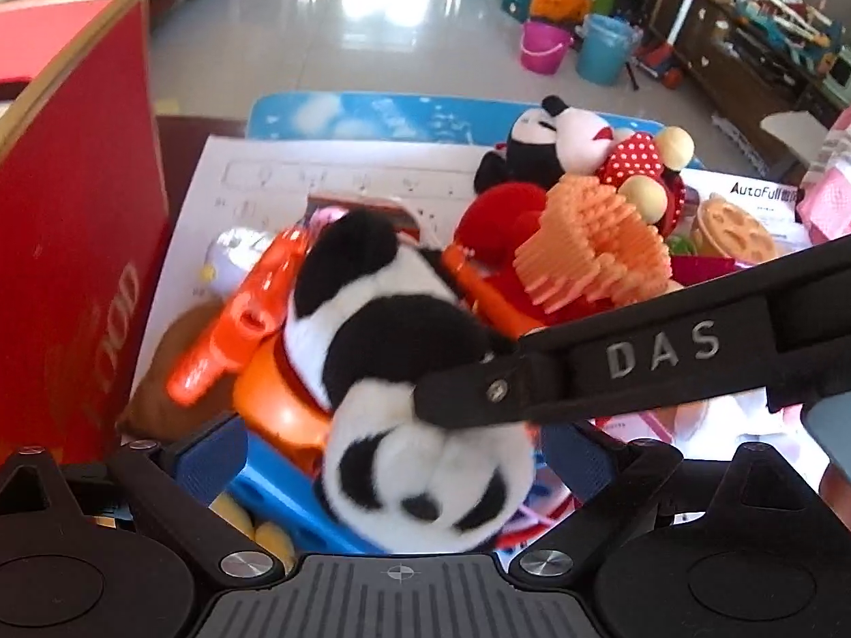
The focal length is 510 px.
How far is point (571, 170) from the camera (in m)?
0.406
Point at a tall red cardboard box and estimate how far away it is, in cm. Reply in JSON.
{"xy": [33, 220], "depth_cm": 17.2}
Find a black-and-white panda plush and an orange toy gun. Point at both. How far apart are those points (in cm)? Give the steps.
Black-and-white panda plush: at (374, 321), depth ≈ 19.0 cm
Orange toy gun: at (252, 315), depth ≈ 24.5 cm
Difference across the image ≈ 6.3 cm
Depth difference = 24.5 - 19.0 = 5.5 cm
Distance = sqrt(difference across the image^2 + depth difference^2) = sqrt(6.3^2 + 5.5^2) = 8.4 cm
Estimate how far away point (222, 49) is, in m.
1.642
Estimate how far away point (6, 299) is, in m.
0.156
